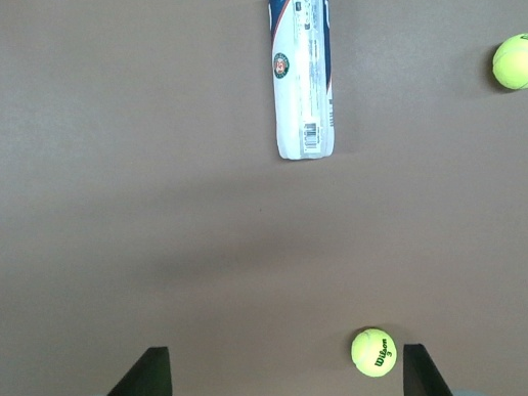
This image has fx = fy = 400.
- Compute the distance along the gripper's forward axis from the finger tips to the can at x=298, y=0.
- roughly 0.317 meters
